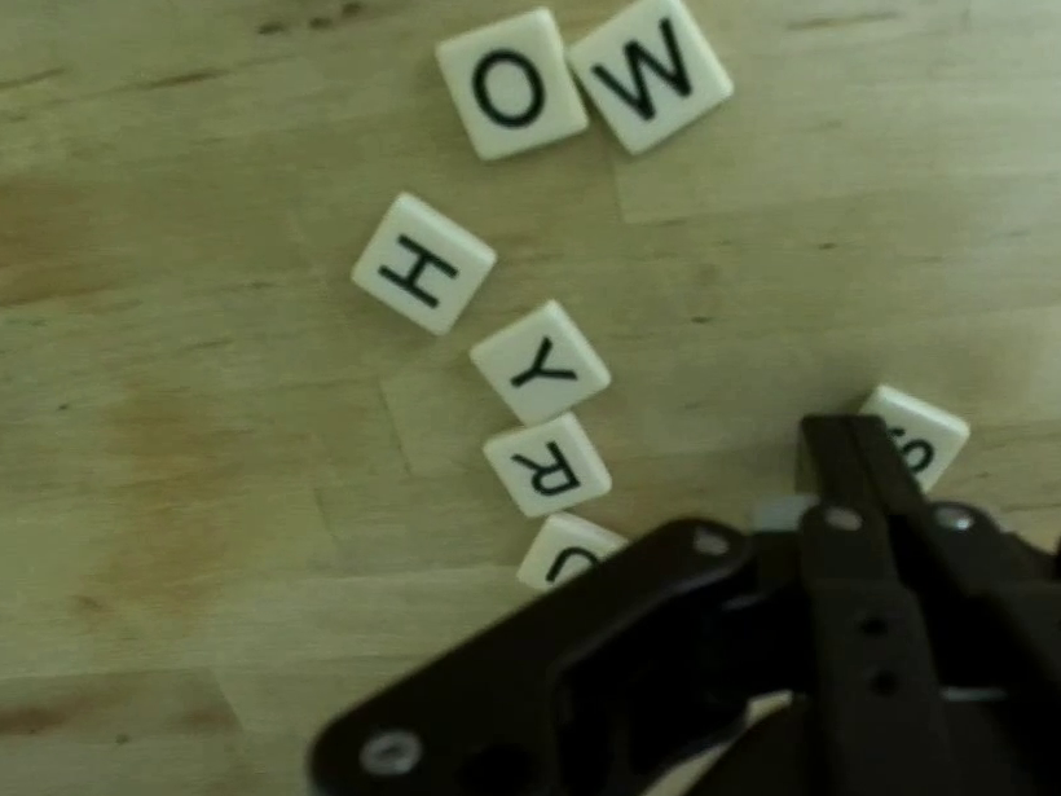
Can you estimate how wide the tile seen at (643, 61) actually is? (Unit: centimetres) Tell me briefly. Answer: It measures about 1.9 cm.
